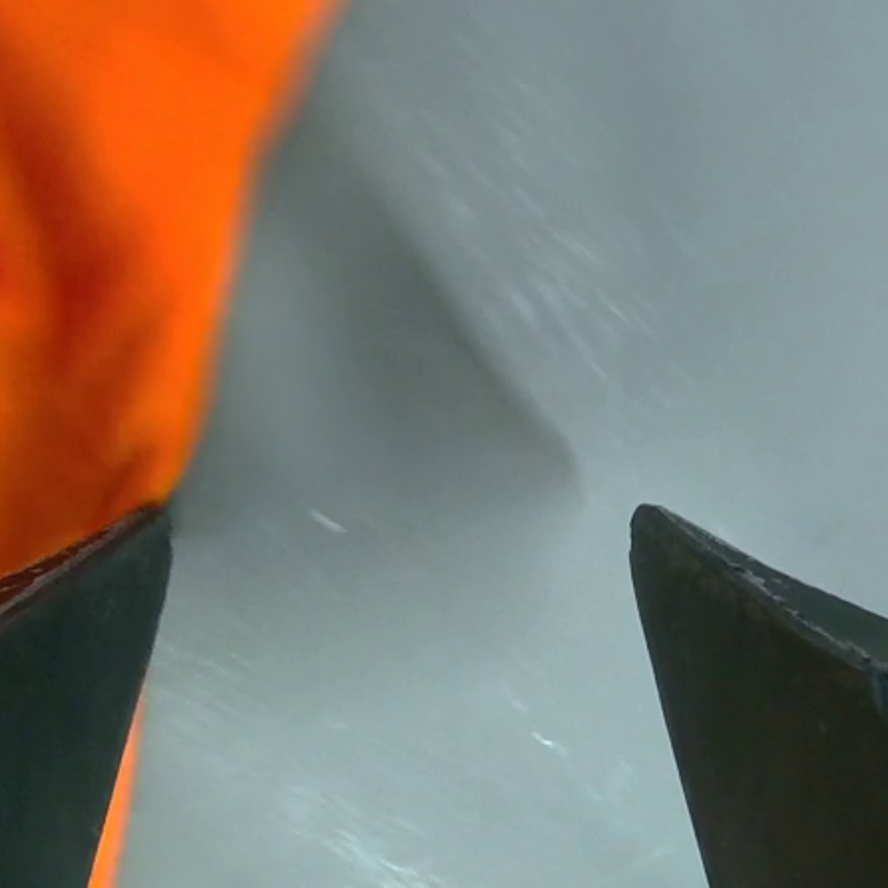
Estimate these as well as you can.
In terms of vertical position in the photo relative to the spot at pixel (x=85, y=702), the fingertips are further up.
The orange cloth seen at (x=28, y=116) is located 9.2cm from the end effector's fingertips.
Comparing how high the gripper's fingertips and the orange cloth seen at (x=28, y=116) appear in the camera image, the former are lower.
